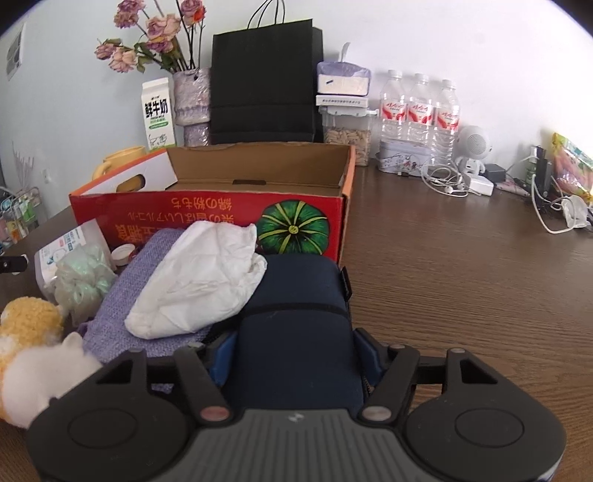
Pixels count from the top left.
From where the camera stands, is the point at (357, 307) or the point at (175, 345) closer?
the point at (175, 345)

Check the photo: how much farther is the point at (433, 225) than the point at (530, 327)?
14.8 cm

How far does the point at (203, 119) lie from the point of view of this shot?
57.7 cm

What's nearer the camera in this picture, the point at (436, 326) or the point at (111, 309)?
the point at (111, 309)

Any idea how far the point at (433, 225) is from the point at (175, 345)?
31.4 cm

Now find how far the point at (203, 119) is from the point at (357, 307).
60.6 cm

